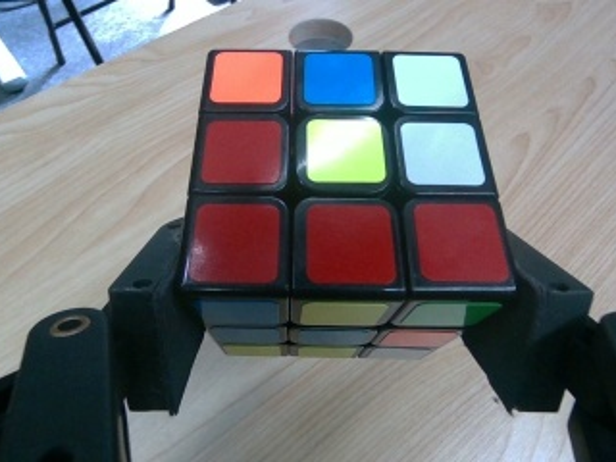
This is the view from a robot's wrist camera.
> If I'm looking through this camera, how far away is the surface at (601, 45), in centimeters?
32.5 centimeters
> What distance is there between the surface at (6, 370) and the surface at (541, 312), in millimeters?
217 millimeters
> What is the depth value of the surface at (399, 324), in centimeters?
8.5 centimeters
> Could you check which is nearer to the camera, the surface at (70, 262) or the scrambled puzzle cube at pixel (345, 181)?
the scrambled puzzle cube at pixel (345, 181)
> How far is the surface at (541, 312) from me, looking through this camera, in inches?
2.9 inches
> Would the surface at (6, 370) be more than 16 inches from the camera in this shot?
no
